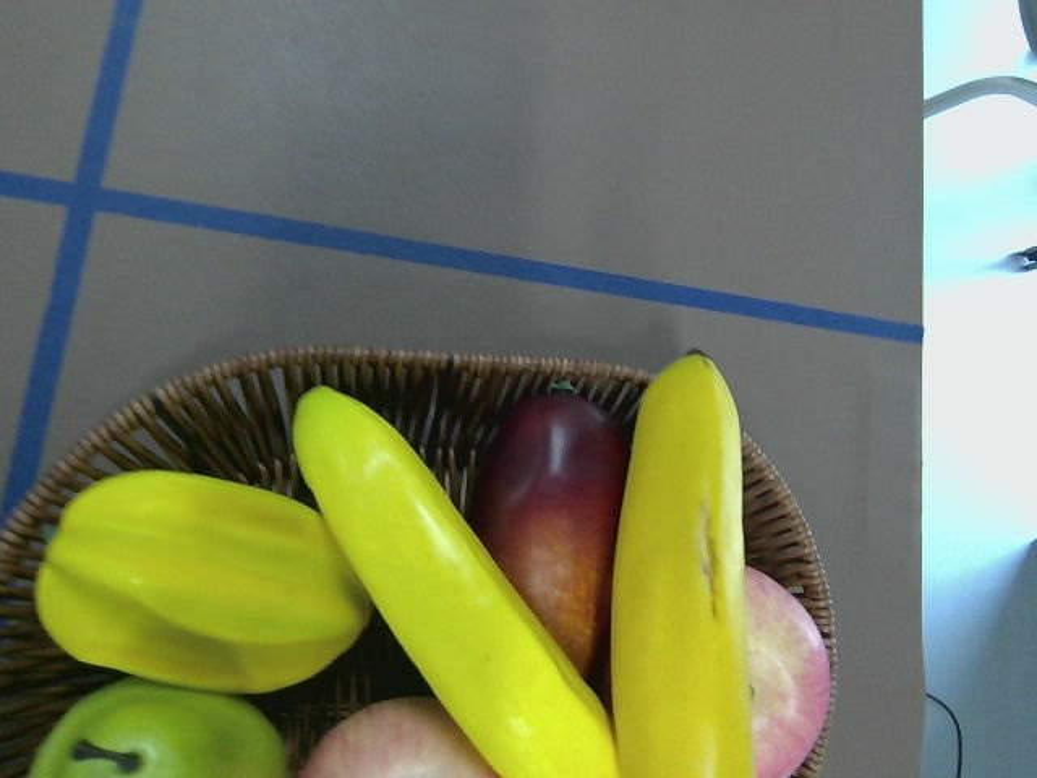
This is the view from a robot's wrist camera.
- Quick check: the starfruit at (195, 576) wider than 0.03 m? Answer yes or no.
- Yes.
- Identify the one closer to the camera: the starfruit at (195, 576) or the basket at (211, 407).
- The starfruit.
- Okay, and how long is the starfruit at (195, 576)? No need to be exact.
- 9 cm.
